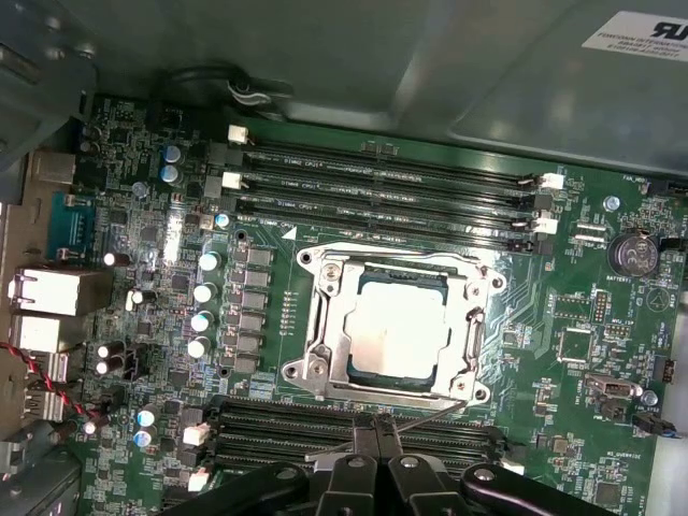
What's the camera's distance to the green board at (559, 302)?
About 8.3 inches.
Estimate the camera's range to the thin lever at (435, 415).
About 8.2 inches.
ok so the cpu cover at (392, 257) and pixel (463, 479), which one is further away from the camera in this shot
The more distant is the cpu cover at (392, 257).
Which one is more distant from the lens: pixel (332, 160) or pixel (205, 39)?
It's pixel (332, 160).
Pixel (525, 96) is how far from the camera?
5.7 inches or so.
